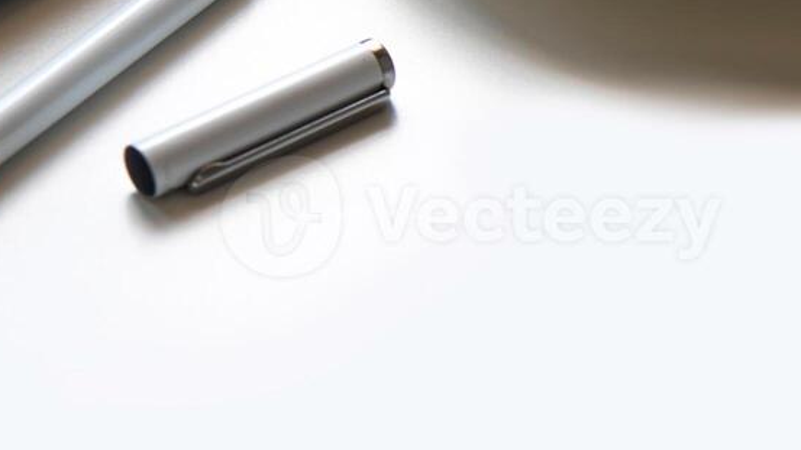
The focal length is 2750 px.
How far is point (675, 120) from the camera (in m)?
0.489
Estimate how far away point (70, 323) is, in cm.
45.5
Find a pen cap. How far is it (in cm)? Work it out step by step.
Location: (264, 125)
Opposite edges: (132, 181), (393, 65)
Apparent span = √((393 − 132)² + (181 − 65)²) = 286 px
Actual span ≈ 5.0 cm
Depth = focal length × actual span / apparent span = 2750 × 5.0 / 286 = 48.1 cm
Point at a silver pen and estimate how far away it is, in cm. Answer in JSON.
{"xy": [42, 102], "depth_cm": 47.6}
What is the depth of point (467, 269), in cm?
46.5
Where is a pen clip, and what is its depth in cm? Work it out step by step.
Location: (284, 142)
Opposite edges: (187, 188), (387, 94)
Apparent span = √((387 − 187)² + (188 − 94)²) = 221 px
Actual span ≈ 3.9 cm
Depth = focal length × actual span / apparent span = 2750 × 3.9 / 221 = 48.5 cm
